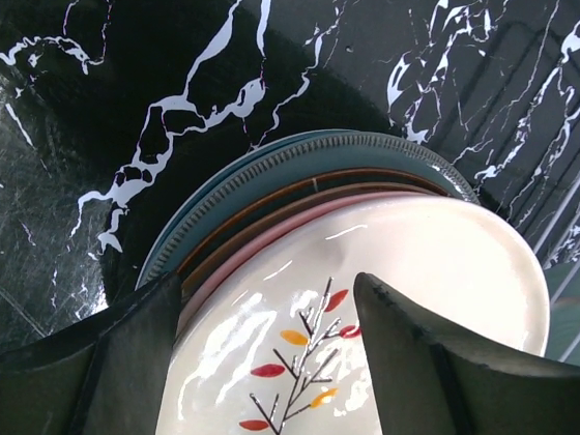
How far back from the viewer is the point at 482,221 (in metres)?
0.17

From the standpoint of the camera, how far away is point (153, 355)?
4.22 inches

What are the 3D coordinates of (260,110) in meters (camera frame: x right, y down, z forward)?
(-0.015, -0.053, 0.199)

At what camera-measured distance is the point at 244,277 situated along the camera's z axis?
141 mm

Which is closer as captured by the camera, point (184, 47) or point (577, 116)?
point (184, 47)

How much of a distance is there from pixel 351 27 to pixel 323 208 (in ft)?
0.35

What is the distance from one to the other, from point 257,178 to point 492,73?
18.2 centimetres

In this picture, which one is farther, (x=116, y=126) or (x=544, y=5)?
(x=544, y=5)

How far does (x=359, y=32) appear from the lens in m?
0.21

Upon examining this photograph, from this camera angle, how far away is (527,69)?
0.898ft

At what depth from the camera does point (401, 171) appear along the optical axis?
7.58 inches

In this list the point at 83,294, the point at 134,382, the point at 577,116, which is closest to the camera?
the point at 134,382

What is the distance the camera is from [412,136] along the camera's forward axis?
0.25 meters

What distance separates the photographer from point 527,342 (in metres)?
0.22

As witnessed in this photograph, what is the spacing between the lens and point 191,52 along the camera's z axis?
174 mm

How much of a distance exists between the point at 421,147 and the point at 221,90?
0.333ft

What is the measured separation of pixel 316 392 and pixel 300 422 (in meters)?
0.02

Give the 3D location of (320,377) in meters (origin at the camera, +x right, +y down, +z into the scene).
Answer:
(0.013, 0.070, 0.175)

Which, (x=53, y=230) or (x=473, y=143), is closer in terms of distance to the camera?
(x=53, y=230)

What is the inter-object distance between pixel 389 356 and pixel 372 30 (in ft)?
0.56

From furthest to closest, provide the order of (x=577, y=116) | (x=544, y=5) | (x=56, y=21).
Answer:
(x=577, y=116) > (x=544, y=5) > (x=56, y=21)

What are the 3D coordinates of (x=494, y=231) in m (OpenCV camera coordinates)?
(0.090, 0.006, 0.180)

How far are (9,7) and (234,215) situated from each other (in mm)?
110
